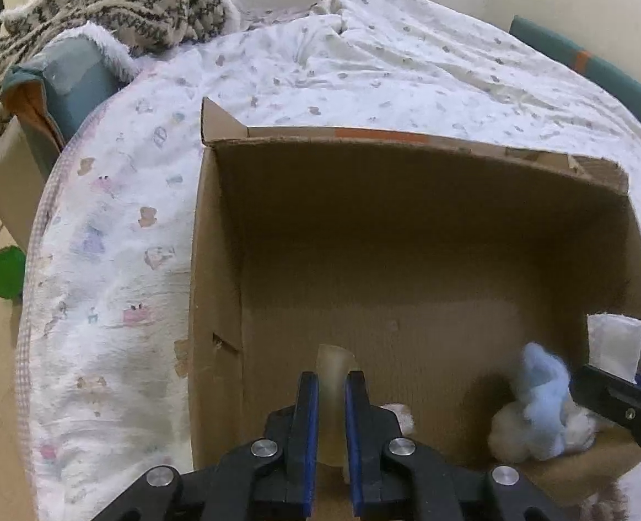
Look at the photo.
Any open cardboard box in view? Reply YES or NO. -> YES
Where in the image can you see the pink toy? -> The camera can't see the pink toy from here.
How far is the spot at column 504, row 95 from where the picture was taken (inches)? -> 26.1 in
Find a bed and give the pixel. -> column 125, row 248
